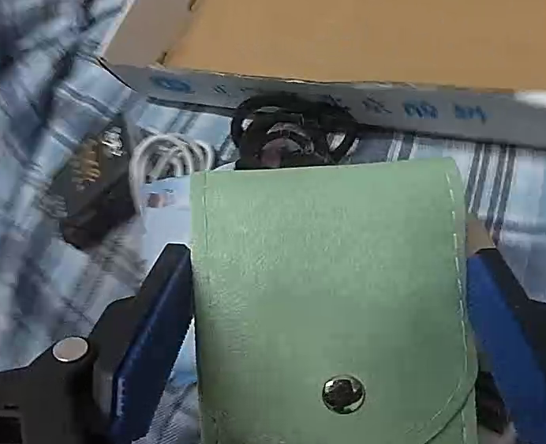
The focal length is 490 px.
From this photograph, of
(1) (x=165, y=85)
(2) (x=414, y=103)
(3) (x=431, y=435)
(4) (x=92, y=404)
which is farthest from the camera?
(1) (x=165, y=85)

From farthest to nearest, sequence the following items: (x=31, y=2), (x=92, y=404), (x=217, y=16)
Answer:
1. (x=31, y=2)
2. (x=217, y=16)
3. (x=92, y=404)

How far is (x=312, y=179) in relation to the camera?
0.376 ft

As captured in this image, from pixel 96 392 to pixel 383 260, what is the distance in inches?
2.67

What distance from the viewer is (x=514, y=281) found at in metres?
0.093

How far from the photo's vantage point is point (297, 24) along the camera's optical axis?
0.801ft

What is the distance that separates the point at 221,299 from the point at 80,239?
170 millimetres

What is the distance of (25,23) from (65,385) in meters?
0.366

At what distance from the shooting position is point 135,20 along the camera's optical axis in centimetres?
25.7

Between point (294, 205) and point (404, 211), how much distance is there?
2.6 cm

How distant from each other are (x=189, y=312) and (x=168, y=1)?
228mm

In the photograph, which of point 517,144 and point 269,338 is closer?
point 269,338

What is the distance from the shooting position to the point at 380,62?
0.698 feet

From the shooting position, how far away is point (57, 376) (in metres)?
0.077

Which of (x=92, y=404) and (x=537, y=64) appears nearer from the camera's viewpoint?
(x=92, y=404)

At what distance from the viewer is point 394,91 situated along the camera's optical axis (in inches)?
6.44

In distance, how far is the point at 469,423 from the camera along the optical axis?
99 millimetres

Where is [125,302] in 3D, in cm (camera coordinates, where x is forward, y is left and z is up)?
(9.6, 3.0, -1.7)

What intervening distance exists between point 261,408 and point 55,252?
209mm

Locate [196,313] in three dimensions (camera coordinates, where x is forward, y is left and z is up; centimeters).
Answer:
(11.1, 1.8, -2.1)

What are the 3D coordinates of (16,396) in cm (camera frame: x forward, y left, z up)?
(7.5, 4.6, -3.4)

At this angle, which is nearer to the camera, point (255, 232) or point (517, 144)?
point (255, 232)

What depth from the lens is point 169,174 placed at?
0.229m
